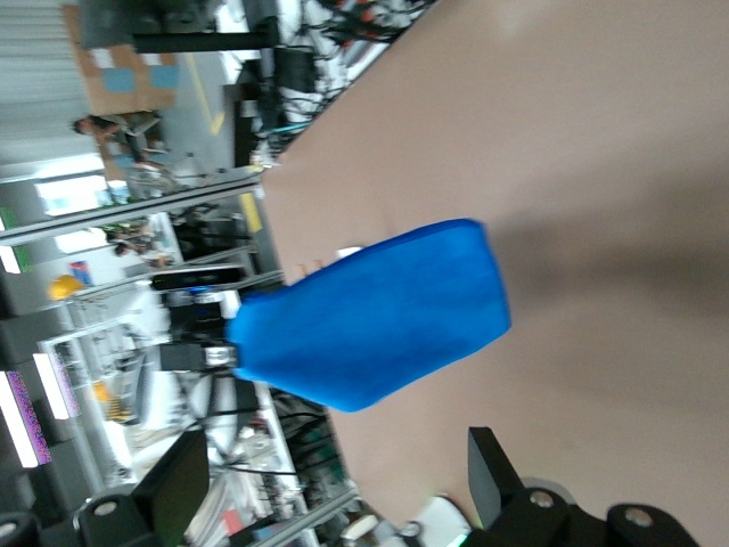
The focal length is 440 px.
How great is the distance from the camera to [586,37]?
0.475 m

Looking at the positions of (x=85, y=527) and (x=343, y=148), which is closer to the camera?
(x=85, y=527)

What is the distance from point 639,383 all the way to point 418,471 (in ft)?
2.405

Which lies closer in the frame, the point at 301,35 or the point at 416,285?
the point at 416,285

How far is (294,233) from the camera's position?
141.4 centimetres

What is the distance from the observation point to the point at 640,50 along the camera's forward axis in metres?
0.434

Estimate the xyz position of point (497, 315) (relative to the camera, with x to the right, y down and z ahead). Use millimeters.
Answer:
(133, 41, 450)

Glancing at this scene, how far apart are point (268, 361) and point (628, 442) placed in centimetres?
48.4

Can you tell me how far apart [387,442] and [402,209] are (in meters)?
0.718

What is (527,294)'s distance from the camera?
0.649 metres

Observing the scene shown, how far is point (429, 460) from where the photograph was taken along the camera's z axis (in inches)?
41.80

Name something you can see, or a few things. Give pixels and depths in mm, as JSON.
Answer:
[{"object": "towel", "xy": [376, 312], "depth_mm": 420}]

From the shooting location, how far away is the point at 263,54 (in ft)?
3.522

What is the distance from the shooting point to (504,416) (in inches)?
30.60

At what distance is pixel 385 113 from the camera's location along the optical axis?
32.28 inches

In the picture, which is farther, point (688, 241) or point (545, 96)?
point (545, 96)

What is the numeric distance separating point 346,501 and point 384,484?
46.4 cm

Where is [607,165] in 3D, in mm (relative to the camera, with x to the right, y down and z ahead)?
(272, -124, 496)
